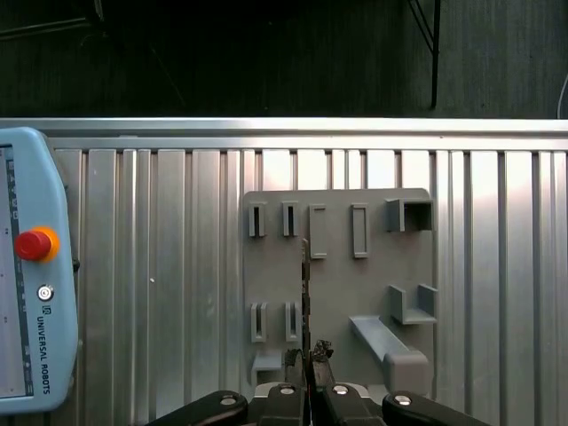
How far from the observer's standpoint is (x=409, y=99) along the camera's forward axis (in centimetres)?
122.9

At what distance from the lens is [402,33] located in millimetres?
1238

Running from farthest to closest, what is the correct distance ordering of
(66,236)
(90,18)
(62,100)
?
1. (62,100)
2. (90,18)
3. (66,236)

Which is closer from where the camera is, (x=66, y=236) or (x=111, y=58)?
(x=66, y=236)

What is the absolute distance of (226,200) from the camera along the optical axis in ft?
1.302

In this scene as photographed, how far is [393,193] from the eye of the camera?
0.392 meters

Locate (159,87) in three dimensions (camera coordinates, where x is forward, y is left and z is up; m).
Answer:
(1.229, 0.433, 0.458)

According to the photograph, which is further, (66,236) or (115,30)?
(115,30)

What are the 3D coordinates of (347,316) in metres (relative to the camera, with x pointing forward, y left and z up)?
(0.388, -0.072, -0.109)

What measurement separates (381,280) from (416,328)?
68mm

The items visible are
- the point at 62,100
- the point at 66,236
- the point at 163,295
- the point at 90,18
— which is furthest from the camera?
the point at 62,100

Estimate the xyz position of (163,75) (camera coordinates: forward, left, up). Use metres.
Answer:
(1.230, 0.418, 0.499)

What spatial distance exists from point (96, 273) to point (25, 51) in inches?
49.90

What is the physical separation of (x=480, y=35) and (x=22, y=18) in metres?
1.618

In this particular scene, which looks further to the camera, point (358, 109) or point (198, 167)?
point (358, 109)

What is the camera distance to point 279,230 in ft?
1.277

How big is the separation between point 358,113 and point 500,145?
0.874m

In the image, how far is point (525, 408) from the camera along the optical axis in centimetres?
39.2

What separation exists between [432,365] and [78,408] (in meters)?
0.402

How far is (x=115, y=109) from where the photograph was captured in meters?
1.229

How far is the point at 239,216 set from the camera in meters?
0.396

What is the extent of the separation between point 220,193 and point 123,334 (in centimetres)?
19.3

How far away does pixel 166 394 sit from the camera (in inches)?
15.44
